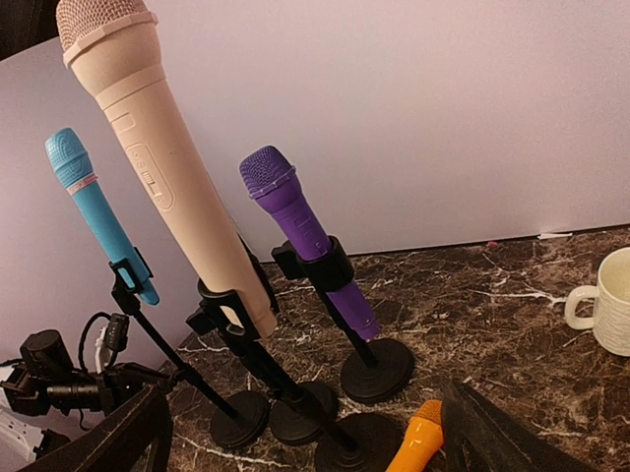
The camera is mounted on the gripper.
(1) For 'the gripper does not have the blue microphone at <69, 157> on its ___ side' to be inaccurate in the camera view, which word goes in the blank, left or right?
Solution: Left.
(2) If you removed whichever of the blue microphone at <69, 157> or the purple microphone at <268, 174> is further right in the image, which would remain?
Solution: The blue microphone.
